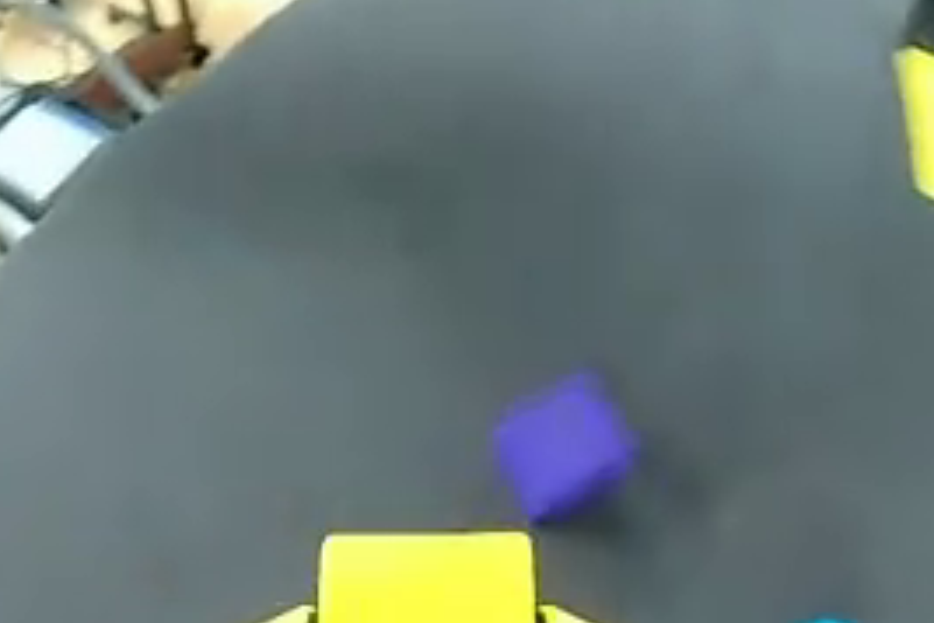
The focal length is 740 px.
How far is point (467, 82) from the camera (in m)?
0.329
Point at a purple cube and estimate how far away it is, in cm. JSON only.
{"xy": [564, 446], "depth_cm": 20.8}
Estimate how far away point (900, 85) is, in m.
0.357
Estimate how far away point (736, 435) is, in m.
0.244
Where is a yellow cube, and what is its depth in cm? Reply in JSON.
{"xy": [425, 621], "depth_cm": 9.7}
